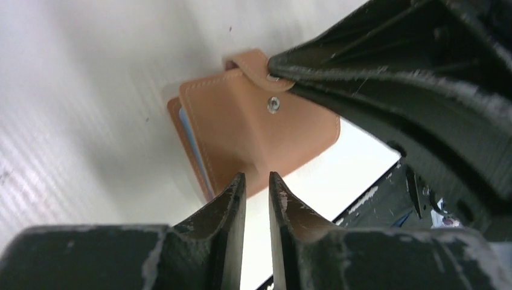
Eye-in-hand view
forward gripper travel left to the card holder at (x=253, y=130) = 2.5 centimeters
